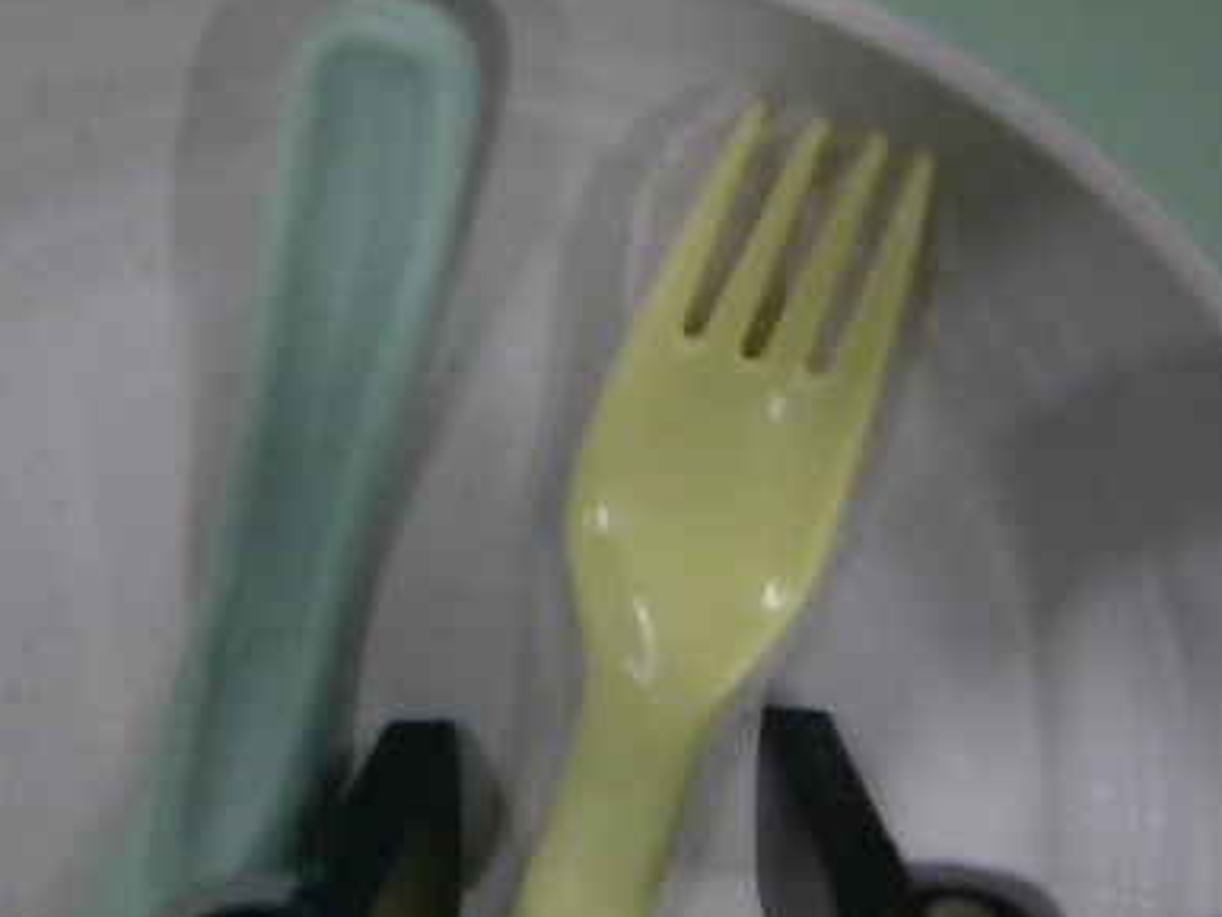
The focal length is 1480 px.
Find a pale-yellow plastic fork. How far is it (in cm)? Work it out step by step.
Location: (723, 437)
Endpoints: (571, 552), (786, 623)
Size in the image = √((786 - 571)² + (623 - 552)²) = 226 px
Physical size ≈ 2.1 cm
Depth = focal length · physical size / size in the image = 1480 · 2.1 / 226 = 13.8 cm
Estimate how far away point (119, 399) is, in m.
0.140
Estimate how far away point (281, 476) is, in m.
0.140
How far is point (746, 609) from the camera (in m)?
0.137
